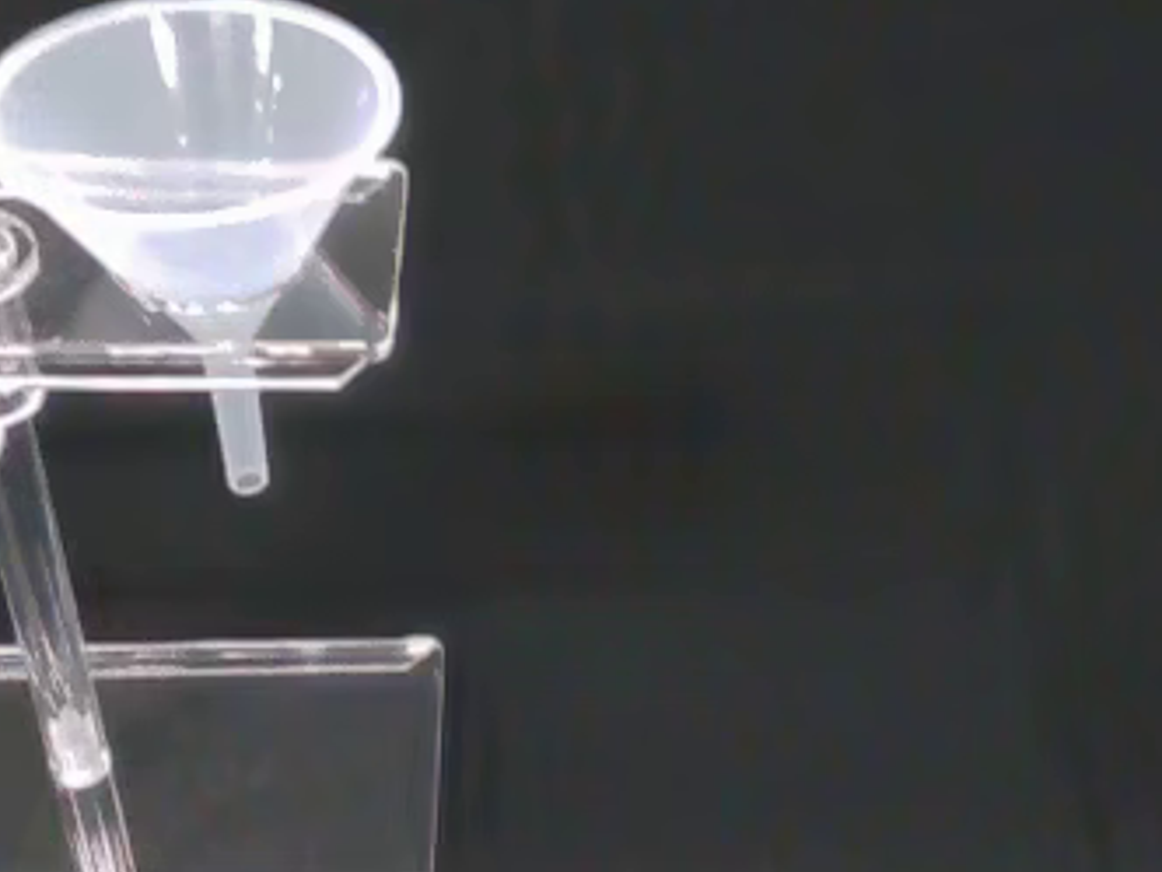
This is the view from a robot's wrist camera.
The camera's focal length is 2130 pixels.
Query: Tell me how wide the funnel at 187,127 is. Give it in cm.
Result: 7.8 cm
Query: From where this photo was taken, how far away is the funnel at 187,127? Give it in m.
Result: 0.495 m
